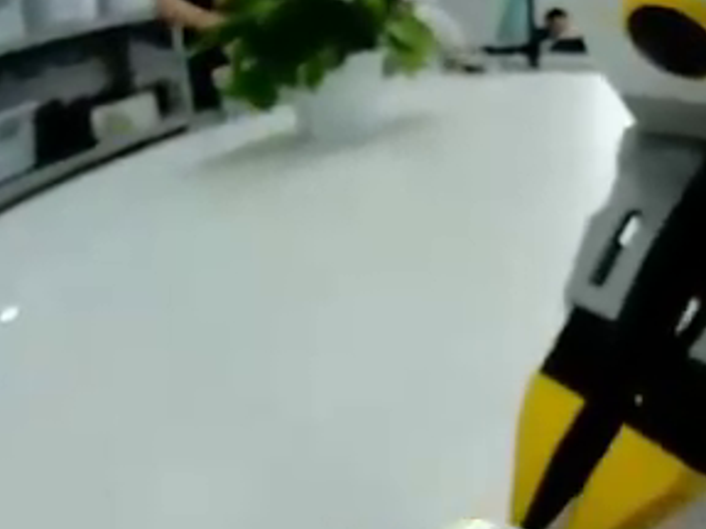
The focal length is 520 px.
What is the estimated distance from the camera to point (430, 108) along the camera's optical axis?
3.180 feet

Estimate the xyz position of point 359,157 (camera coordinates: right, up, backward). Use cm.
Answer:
(0.5, 13.0, -62.8)

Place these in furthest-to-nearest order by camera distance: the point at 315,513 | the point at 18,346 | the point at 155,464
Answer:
the point at 18,346 → the point at 155,464 → the point at 315,513

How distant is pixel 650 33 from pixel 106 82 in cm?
290.3

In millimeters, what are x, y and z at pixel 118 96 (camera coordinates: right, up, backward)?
(-1301, 912, -2532)

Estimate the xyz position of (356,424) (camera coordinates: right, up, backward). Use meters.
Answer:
(0.000, -0.063, -0.198)

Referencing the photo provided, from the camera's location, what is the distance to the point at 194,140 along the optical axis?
1.057 metres

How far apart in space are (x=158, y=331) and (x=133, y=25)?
2.779m

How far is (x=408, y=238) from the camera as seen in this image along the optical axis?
0.367 meters

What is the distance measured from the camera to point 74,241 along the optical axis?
0.529m

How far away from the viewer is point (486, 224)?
374 mm

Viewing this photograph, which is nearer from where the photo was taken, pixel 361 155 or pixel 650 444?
pixel 650 444

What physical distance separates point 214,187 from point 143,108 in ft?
6.643

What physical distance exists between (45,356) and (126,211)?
33.3cm

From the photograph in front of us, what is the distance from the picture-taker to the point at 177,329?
298mm

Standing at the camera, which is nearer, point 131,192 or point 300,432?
point 300,432

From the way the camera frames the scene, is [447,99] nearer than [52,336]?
No

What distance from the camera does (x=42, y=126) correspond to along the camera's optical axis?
1.925m

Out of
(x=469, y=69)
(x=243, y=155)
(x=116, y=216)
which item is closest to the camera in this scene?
(x=116, y=216)

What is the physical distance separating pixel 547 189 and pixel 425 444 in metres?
0.315

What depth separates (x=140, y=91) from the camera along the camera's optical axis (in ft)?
8.604

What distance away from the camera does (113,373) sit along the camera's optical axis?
26.5 cm

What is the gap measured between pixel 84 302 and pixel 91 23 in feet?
6.478
